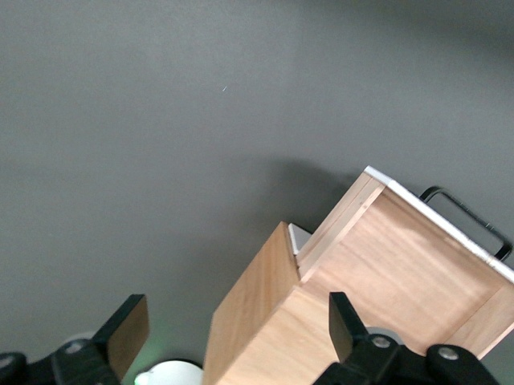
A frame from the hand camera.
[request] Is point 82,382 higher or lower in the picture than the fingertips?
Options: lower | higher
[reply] lower
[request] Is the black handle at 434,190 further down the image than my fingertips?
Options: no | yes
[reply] no
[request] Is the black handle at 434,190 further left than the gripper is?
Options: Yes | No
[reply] No
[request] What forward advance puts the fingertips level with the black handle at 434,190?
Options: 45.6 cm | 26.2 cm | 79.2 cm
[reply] 26.2 cm
